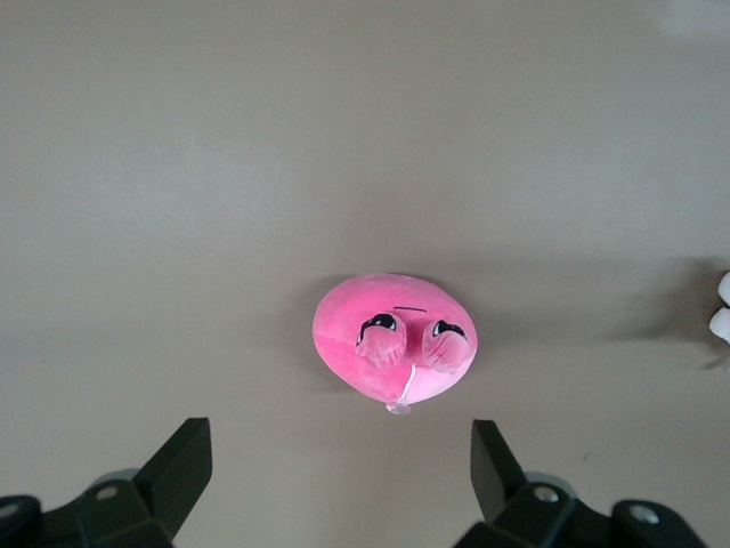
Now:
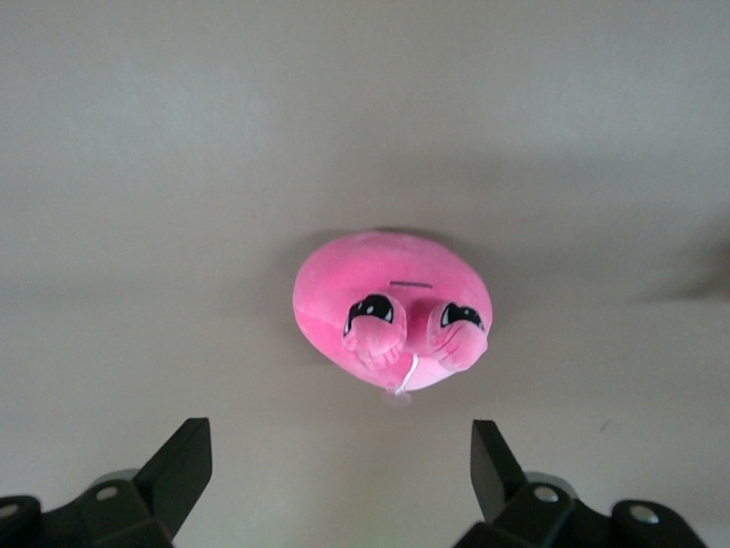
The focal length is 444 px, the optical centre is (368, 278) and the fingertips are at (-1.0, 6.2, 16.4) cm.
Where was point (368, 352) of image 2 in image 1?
[377, 352]
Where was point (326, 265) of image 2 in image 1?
[342, 296]
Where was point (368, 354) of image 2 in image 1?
[377, 354]
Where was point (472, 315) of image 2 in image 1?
[458, 329]
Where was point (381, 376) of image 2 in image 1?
[385, 387]
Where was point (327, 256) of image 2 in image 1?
[343, 290]
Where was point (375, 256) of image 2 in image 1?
[382, 287]
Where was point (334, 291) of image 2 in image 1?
[348, 315]
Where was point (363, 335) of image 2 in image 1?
[372, 339]
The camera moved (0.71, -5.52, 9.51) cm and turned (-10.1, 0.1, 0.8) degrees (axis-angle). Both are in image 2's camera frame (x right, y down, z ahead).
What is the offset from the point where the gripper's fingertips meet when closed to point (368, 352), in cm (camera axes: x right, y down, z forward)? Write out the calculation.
In image 1: (377, 352)
Lens distortion: small
Corrected for the turn = (377, 352) rotated by (10.1, -0.1, -0.8) degrees = (377, 273)
Parallax in y = 273 - 352 = -79 px
Pixels from centre = 273 - 278 = -5 px
Depth = (focal length · move down - pixels from centre · move ahead) / parallax = (444 · (-5.52) - (-5) · 9.51) / (-79) = (-2450.88 - (-47.55)) / (-79) = -2403.33 / (-79) = 30.4 cm
Right of the camera = (x - centre x) · depth / focal length = (368 - 368) · 30.4 / 444 = 0.0 cm
Down from the camera = (y - centre y) · depth / focal length = (352 - 278) · 30.4 / 444 = 5.1 cm
From the fingertips = (right, down, depth) - fingertips = (0.0, 5.1, 30.4) - (-1.0, 6.2, 16.4) = (1.0, -1.1, 14.0) cm
Would closing now pinch that exact spot? no
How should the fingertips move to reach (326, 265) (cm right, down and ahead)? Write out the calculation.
In image 1: (342, 296)
Lens distortion: small
Corrected for the turn = (342, 296) rotated by (10.1, -0.1, -0.8) degrees = (341, 218)
Parallax in y = 218 - 265 = -47 px
Pixels from centre = 218 - 278 = -60 px
Depth = (focal length · move down - pixels from centre · move ahead) / parallax = (444 · (-5.52) - (-60) · 9.51) / (-47) = (-2450.88 - (-570.6)) / (-47) = -1880.28 / (-47) = 40.0 cm
Right of the camera = (x - centre x) · depth / focal length = (326 - 368) · 40.0 / 444 = -3.8 cm
Down from the camera = (y - centre y) · depth / focal length = (265 - 278) · 40.0 / 444 = -1.2 cm
From the fingertips = (right, down, depth) - fingertips = (-3.8, -1.2, 40.0) - (-1.0, 6.2, 16.4) = (-2.8, -7.4, 23.6) cm
Would closing now pinch that exact spot? no
